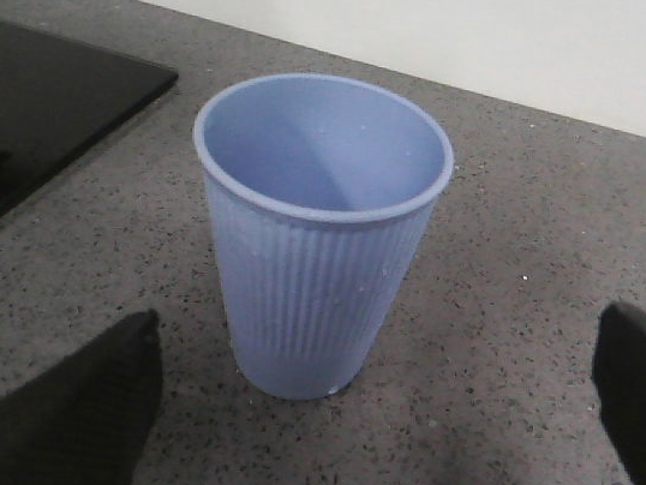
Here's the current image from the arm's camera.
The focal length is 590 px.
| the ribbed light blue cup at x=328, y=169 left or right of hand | left |
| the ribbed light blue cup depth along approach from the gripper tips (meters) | 0.127 |
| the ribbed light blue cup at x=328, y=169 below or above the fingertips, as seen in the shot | above |
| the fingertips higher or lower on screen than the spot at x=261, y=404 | higher |
